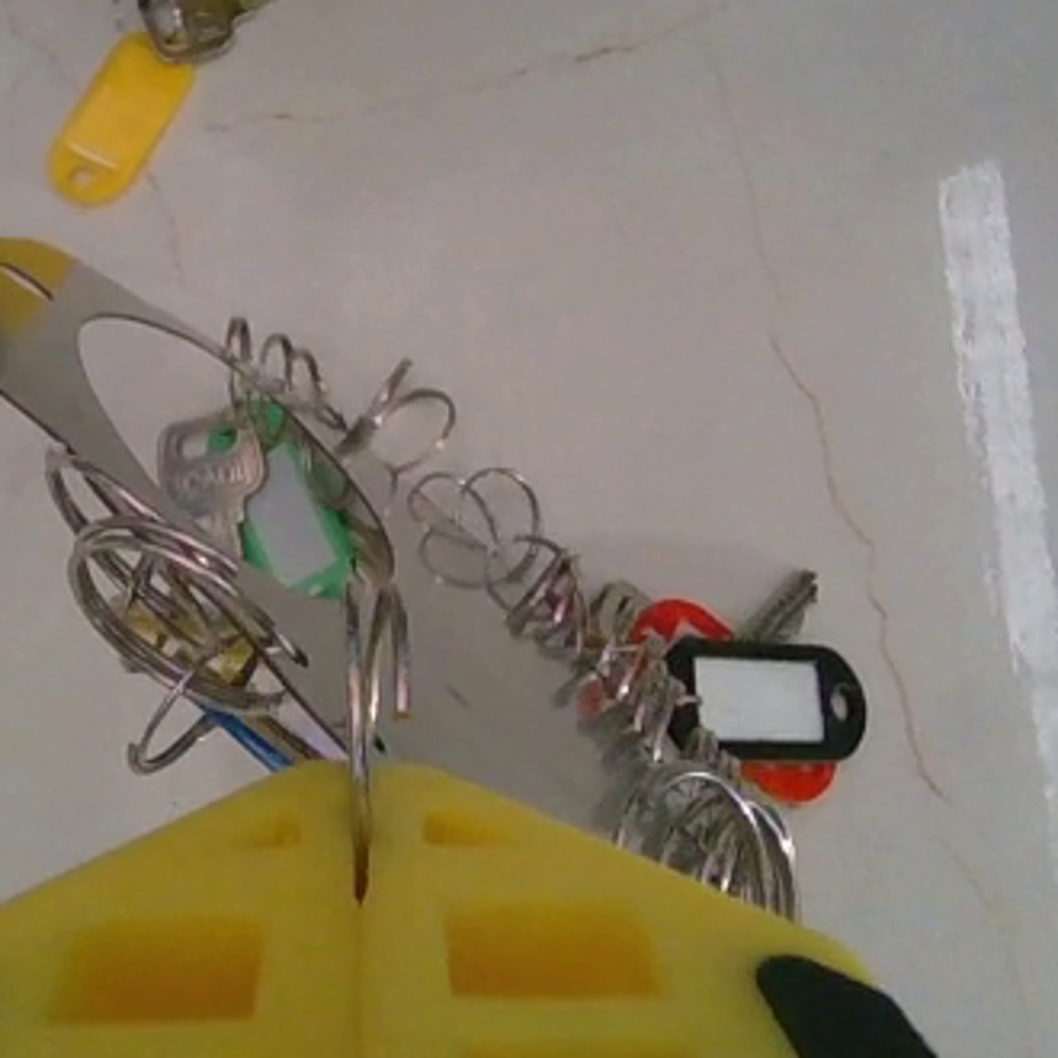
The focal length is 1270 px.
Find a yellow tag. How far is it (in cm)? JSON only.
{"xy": [136, 94], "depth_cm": 30.6}
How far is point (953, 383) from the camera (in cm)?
25.9
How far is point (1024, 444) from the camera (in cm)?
25.4
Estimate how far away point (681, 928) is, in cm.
6.7
